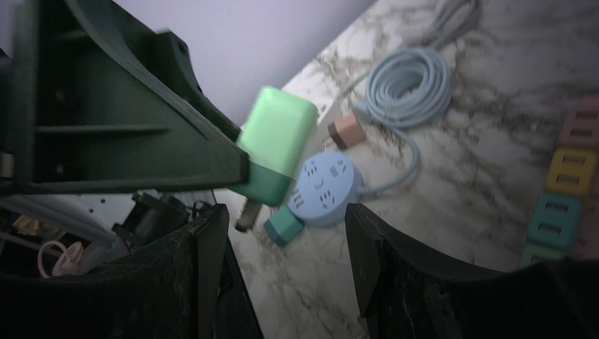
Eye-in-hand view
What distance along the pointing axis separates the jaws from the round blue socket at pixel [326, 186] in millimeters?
168 millimeters.
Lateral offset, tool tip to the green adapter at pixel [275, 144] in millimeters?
3 millimeters to the left.
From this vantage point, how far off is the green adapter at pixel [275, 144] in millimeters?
122 millimeters.
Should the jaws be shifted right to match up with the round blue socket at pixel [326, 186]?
Yes.
